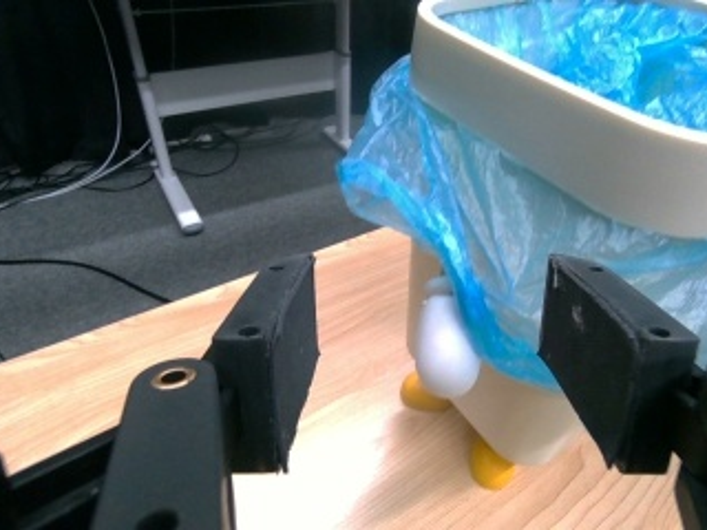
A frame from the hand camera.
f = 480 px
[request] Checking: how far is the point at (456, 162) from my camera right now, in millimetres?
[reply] 201
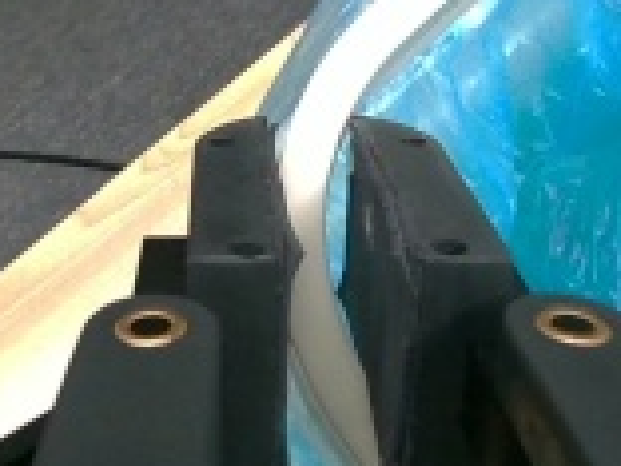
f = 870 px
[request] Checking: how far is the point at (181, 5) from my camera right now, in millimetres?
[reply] 1318
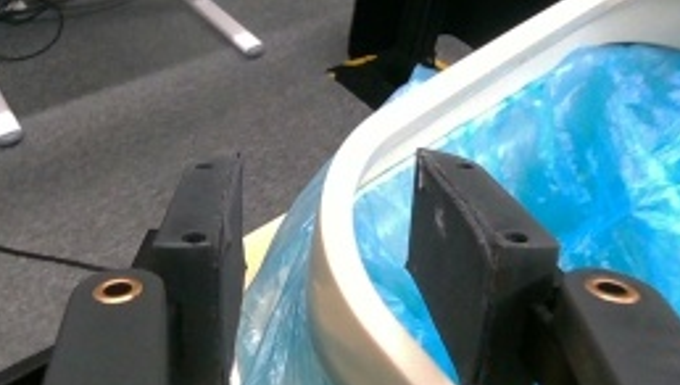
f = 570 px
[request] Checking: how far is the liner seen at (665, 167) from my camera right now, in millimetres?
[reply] 180
